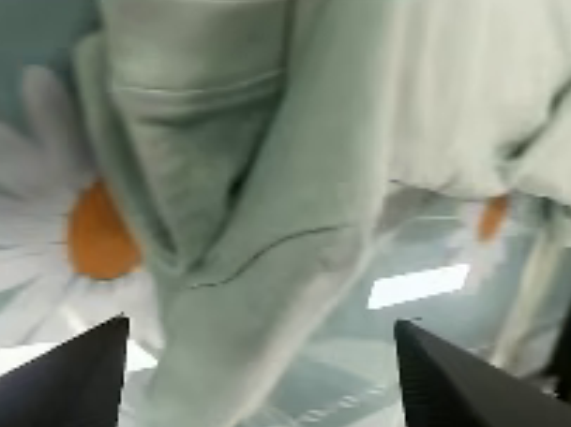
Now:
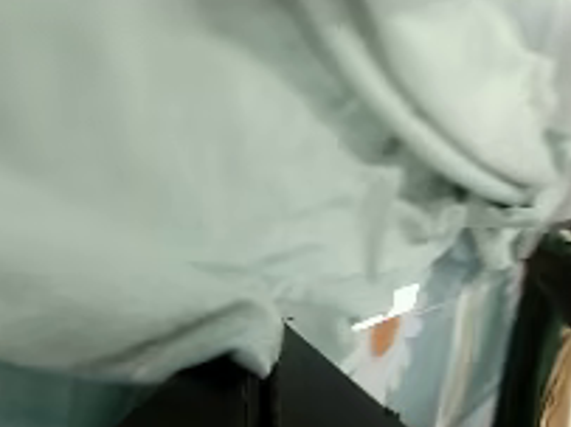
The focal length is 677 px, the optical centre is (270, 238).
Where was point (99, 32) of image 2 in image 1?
out of view
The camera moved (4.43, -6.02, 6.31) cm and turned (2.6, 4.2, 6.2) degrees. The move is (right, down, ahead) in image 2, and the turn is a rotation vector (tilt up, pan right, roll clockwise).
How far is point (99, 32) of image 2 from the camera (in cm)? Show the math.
Same point in image 1: out of view, so can't triangulate
Depth ≈ 18.3 cm
